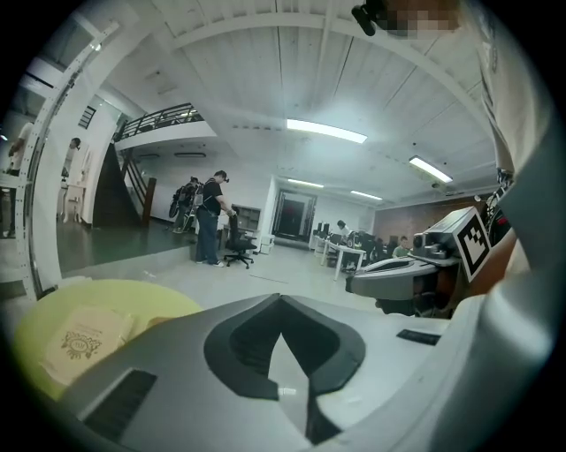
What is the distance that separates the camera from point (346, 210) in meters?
4.663

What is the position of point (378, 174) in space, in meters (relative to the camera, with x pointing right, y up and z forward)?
(2.621, 1.366, 3.052)

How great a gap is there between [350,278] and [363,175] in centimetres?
421.9

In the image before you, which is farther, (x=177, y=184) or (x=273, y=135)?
(x=177, y=184)

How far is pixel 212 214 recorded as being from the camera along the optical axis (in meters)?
2.180

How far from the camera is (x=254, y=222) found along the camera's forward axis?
3.667 meters

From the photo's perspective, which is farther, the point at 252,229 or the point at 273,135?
the point at 252,229

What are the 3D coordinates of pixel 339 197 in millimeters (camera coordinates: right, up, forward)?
(2078, 997, 4653)

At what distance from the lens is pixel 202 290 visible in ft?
4.960

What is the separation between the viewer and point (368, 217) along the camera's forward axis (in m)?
4.680

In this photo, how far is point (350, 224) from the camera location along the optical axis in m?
4.678

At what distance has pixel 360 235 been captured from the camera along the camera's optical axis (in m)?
2.776

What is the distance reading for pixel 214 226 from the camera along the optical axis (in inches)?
89.79

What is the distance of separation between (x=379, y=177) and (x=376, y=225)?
2.537m

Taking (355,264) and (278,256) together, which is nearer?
(355,264)

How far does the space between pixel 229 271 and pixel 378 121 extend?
142.40 inches

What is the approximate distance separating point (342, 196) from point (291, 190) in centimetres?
192.0

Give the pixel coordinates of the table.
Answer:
(35, 322)

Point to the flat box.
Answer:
(84,332)
